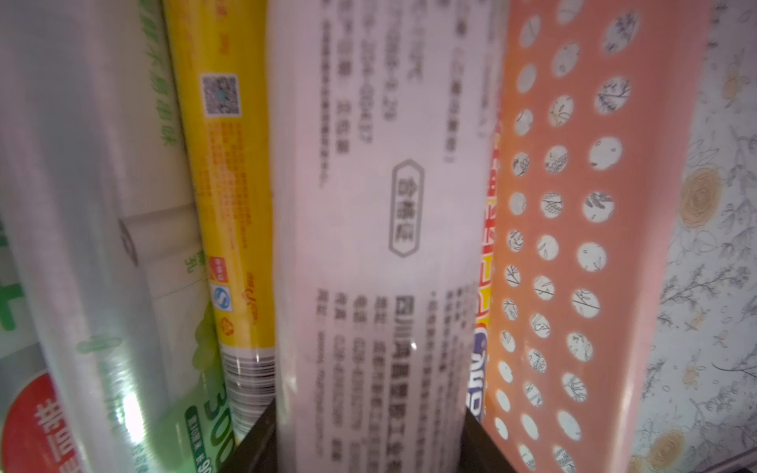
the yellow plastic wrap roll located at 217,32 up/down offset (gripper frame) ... up by 10.5cm
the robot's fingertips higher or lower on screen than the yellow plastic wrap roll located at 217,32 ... lower
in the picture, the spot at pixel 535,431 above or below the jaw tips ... below
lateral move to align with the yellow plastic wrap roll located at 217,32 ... left by 4.4cm
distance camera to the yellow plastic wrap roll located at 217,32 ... 7.6cm
